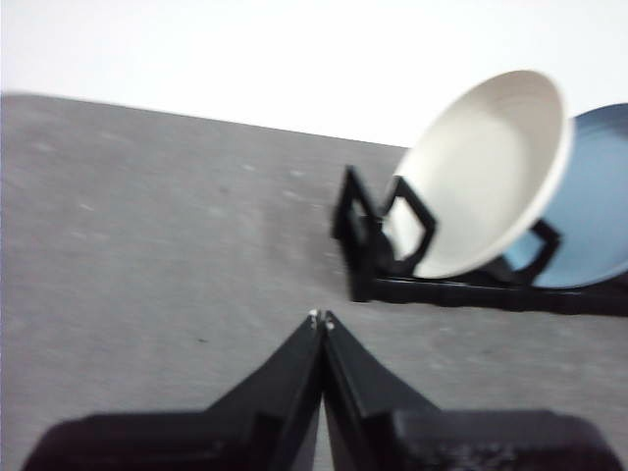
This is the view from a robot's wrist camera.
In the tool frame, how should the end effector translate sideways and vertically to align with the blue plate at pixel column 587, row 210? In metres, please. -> It's 0.258 metres right and 0.057 metres down.
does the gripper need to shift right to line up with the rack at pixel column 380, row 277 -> yes
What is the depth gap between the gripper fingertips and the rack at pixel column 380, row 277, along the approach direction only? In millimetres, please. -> About 233 millimetres.
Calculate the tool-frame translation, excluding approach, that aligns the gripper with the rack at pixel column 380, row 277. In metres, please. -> Move 0.050 metres right and 0.096 metres down.
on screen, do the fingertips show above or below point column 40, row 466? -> In the image, the fingertips are above point column 40, row 466.
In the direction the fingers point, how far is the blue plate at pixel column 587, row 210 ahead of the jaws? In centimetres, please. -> Approx. 30.2 centimetres.
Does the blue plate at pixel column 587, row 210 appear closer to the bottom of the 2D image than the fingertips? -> No.
